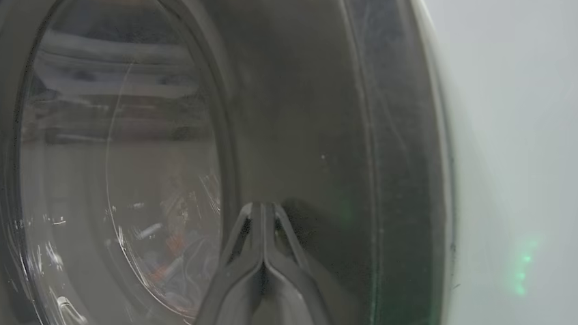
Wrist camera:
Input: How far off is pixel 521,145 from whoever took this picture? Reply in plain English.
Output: Pixel 521,145 lies at roughly 0.098 m from the camera.
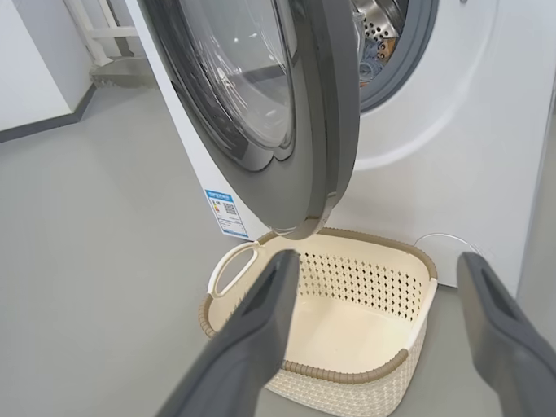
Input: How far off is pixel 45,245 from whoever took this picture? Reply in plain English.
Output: Pixel 45,245 lies at roughly 0.993 m from the camera.
